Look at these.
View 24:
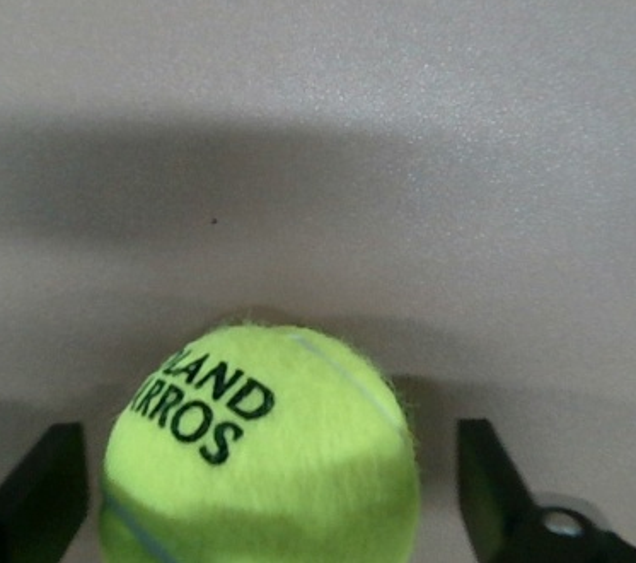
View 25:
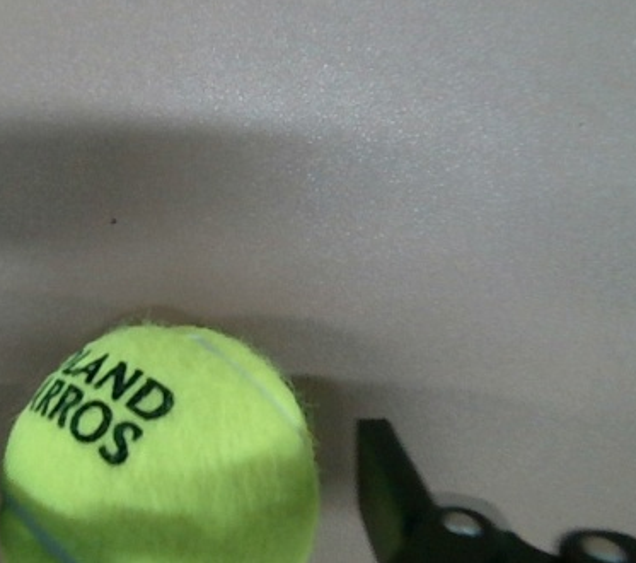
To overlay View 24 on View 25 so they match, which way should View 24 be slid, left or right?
left

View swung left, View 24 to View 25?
no

